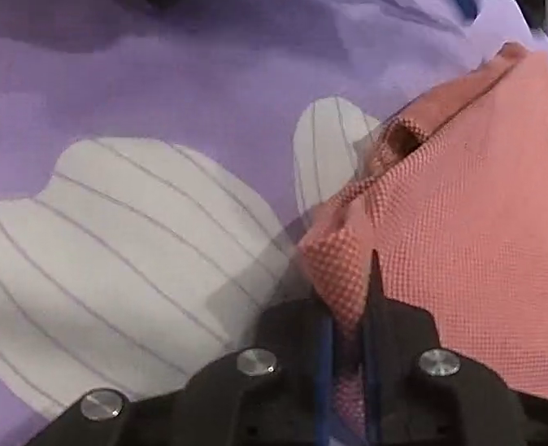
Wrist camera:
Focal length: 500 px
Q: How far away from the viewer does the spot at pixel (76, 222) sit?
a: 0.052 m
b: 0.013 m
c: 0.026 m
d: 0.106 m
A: d
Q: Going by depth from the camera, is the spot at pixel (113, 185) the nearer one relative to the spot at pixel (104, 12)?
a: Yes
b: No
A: a
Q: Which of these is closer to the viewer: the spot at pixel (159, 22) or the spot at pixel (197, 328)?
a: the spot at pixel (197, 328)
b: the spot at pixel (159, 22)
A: a
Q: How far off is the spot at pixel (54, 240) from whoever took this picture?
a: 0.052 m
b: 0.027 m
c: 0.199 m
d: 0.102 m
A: d
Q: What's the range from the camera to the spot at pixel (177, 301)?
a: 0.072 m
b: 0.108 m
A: b
